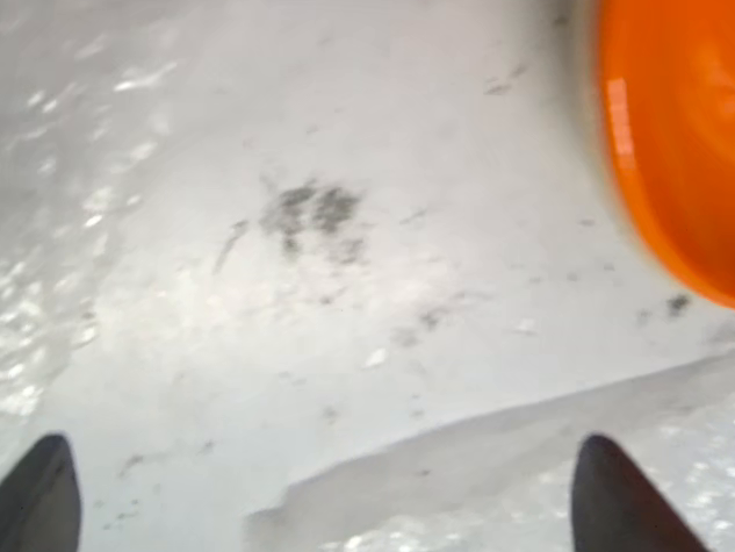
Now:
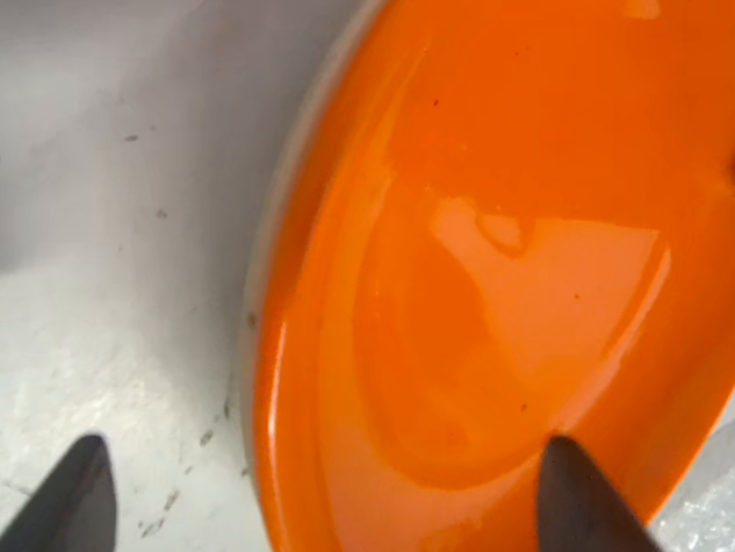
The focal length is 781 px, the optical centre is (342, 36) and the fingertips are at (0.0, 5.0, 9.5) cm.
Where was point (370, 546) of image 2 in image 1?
[689, 168]
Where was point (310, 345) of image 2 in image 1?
out of view
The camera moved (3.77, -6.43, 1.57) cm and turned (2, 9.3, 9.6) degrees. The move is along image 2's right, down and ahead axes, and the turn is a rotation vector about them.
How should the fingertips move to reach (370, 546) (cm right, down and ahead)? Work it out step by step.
In image 1: (689, 168)
Lens distortion: small
With the camera's turn undone = (689, 168) rotated by (-2, -9.3, -9.6) degrees = (566, 141)
Disparity in y = 141 − 546 = -405 px
Pixels from centre = 141 − 36 = 105 px
Depth = (focal length × move down − pixels from centre × move ahead) ÷ disparity = (781 × (-6.43) − 105 × 1.57) ÷ (-405) = (-5021.83 − 164.85) ÷ (-405) = -5186.68 ÷ (-405) = 12.8 cm
Right of the camera ≈ 0.5 cm
Down from the camera ≈ 7.8 cm
Offset = (right, down, depth) − fingertips = (0.5, 7.8, 12.8) − (0.0, 5.0, 9.5) = (0.5, 2.8, 3.3) cm
Would closing now pinch that exact spot? no
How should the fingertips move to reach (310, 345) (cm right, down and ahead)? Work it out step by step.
In image 1: out of view, so can't triangulate
Estimated depth ≈ 11.9 cm
Right of the camera ≈ -0.5 cm
Down from the camera ≈ 4.4 cm
Offset = (right, down, depth) − fingertips = (-0.5, 4.4, 11.9) − (0.0, 5.0, 9.5) = (-0.5, -0.6, 2.4) cm
Would closing now pinch that exact spot? no
